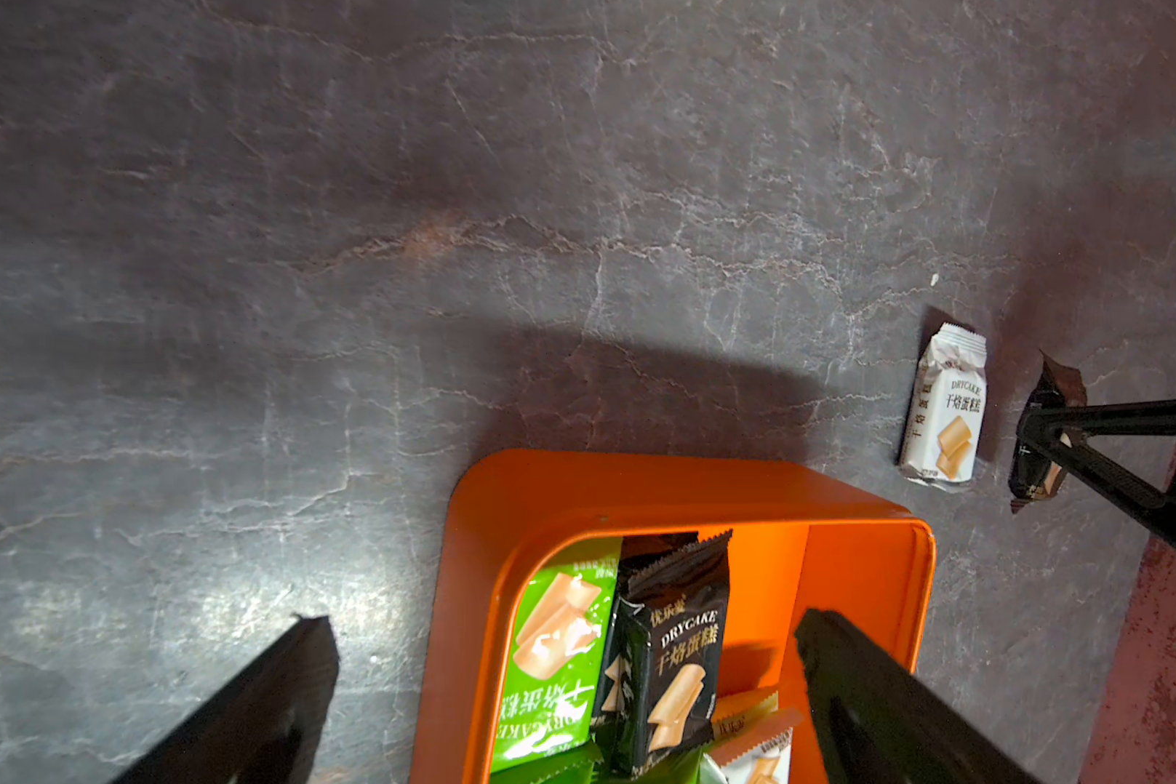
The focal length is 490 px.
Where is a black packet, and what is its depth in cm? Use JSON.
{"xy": [673, 605], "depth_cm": 16.7}
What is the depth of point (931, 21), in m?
0.243
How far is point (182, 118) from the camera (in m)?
0.125
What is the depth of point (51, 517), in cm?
12.4
